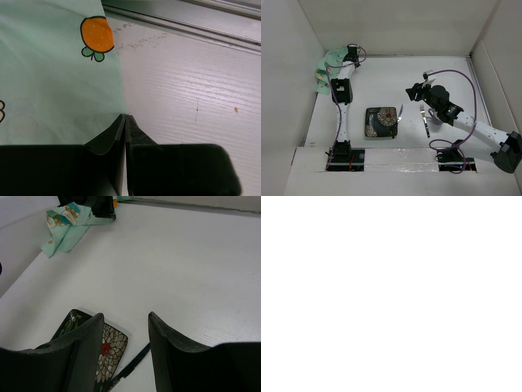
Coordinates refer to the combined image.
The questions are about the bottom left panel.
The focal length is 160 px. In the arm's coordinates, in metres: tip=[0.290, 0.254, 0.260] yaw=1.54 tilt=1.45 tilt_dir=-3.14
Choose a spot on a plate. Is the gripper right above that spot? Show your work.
Plate: at (110, 349)
Going straight down, the gripper lands at: (161, 361)
Gap right in the image ≈ -0.111 m
Gap up in the image ≈ 0.032 m
Image right, in the arm's axes = (cos(yaw), sin(yaw)) = (cos(1.54), sin(1.54)) = (0.031, 1.000)
Image up, in the arm's axes = (-sin(yaw), cos(yaw)) = (-1.000, 0.031)
Move = gap right × image right + gap up × image up = -0.111 × (0.031, 1.000) + 0.032 × (-1.000, 0.031) = (-0.035, -0.110) m
Target = tip + move = (0.290, 0.254) + (-0.035, -0.110) = (0.255, 0.144) m
Length of the move = √((-0.035)² + (-0.110)²) = 0.115 m
Lined up (within 0.02 m)? 0.115 ≥ 0.02, so no
